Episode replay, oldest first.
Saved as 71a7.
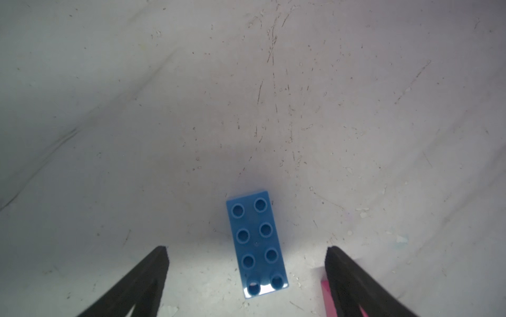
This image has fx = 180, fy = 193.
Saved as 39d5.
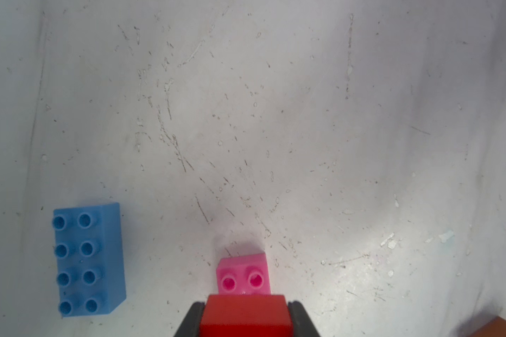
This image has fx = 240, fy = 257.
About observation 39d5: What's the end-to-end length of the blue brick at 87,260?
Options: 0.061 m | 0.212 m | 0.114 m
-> 0.061 m
